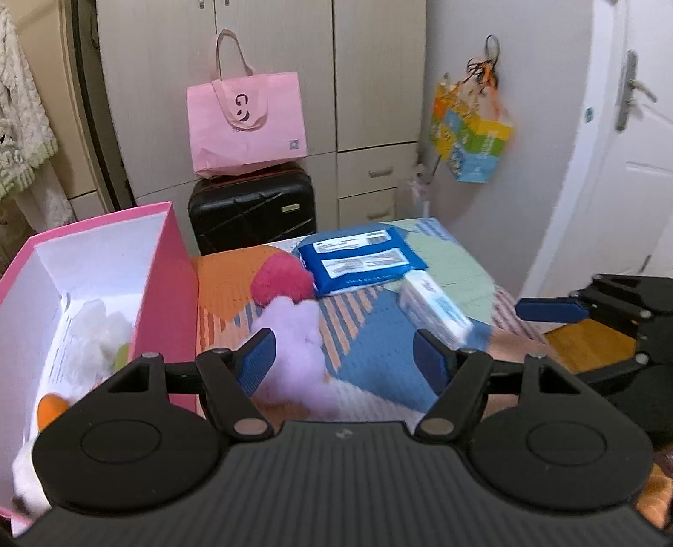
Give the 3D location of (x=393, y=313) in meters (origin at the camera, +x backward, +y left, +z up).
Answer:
(-0.312, -0.056, -0.040)

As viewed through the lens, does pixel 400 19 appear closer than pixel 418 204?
Yes

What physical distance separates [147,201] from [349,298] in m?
0.882

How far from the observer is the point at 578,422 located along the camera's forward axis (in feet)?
0.160

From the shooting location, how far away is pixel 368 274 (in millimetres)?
333

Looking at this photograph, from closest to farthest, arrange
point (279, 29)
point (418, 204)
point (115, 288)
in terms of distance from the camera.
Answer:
point (115, 288) → point (279, 29) → point (418, 204)

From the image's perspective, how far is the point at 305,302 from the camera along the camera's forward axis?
0.285m

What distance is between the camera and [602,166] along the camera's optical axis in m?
0.558

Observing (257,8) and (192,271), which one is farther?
(257,8)

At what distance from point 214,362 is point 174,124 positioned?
939 millimetres

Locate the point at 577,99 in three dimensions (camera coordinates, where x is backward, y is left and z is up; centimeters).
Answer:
(-45.6, -52.0, 36.7)

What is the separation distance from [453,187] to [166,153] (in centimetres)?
95.8

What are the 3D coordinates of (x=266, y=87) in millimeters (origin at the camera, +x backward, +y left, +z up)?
(-747, 193, 503)

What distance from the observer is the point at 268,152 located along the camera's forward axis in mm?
800

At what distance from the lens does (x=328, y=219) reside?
1225 millimetres

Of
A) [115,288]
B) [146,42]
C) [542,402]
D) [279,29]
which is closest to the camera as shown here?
[542,402]

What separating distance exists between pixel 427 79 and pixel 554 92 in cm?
57.3

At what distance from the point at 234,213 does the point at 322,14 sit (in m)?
0.660

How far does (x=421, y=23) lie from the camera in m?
0.820

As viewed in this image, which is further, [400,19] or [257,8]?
[400,19]

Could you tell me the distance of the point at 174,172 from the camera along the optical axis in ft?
2.847

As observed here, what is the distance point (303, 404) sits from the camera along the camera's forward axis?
22.7 centimetres

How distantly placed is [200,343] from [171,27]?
86.5 cm
